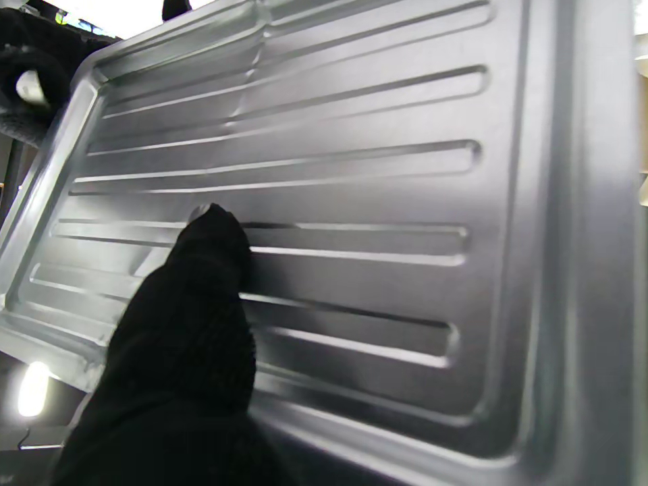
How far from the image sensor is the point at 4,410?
2.786 metres

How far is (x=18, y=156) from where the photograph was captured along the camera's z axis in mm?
863

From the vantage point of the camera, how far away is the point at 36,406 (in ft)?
8.635

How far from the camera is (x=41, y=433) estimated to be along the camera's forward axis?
2.757 m
